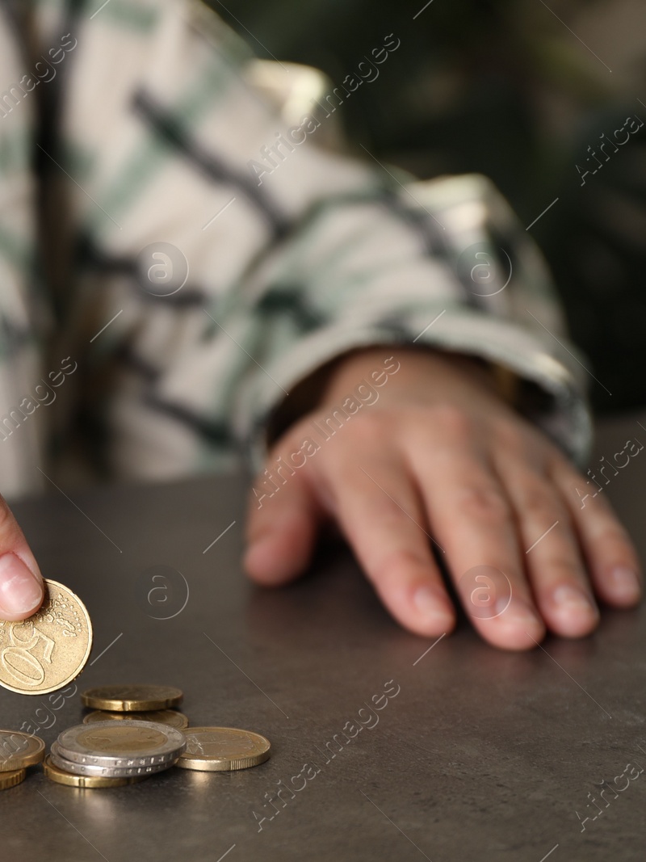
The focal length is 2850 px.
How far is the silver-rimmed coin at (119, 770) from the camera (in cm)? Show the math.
Opposite edges: (48, 759), (172, 766)
True span ≈ 2.3 cm
Apparent span = √((172 − 48)² + (766 − 759)²) = 124 px
Distance = focal length × true span / apparent span = 2850 × 2.3 / 124 = 52.9 cm
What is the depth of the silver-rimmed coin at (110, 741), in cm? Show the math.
Opposite edges: (52, 745), (185, 745)
True span ≈ 2.5 cm
Apparent span = 185 − 52 = 133 px
Distance = focal length × true span / apparent span = 2850 × 2.5 / 133 = 53.6 cm
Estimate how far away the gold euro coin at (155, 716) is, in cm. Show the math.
Opposite edges: (86, 714), (188, 721)
True span ≈ 2.1 cm
Apparent span = √((188 − 86)² + (721 − 714)²) = 102 px
Distance = focal length × true span / apparent span = 2850 × 2.1 / 102 = 58.7 cm
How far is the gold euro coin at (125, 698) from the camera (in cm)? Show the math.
Opposite edges: (80, 698), (182, 698)
True span ≈ 2.1 cm
Apparent span = 182 − 80 = 102 px
Distance = focal length × true span / apparent span = 2850 × 2.1 / 102 = 58.7 cm
